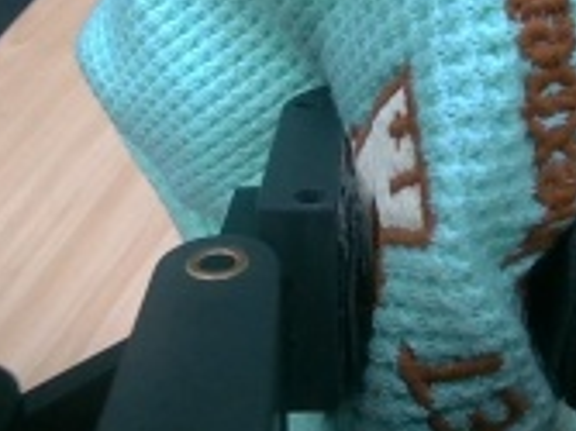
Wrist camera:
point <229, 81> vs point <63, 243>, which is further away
point <63, 243>

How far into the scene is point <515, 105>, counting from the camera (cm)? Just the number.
7.0

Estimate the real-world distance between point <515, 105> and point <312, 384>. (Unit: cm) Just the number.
3.8

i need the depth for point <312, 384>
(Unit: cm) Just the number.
8.4

